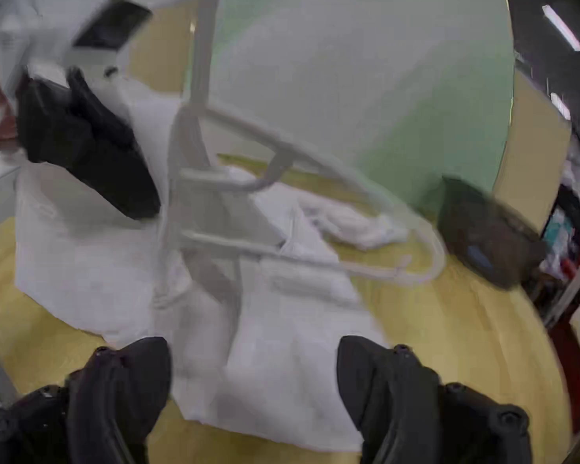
### In this picture, how far from the camera is the spot at (158, 59)? Give it in centimeters. Number only.
61.7

### How far is the spot at (431, 311) from the spot at (73, 341)? Give it in centimeters. Number only.
41.1

### Which of these two is further from the camera: the spot at (290, 122), the spot at (73, 341)?
spot at (290, 122)

### What's the camera's distance to the spot at (431, 311)? Give it in centimeters. Number only.
26.0

### What's the z-distance of the spot at (435, 158) from the camera? Give it in centimeters. Number only.
58.1

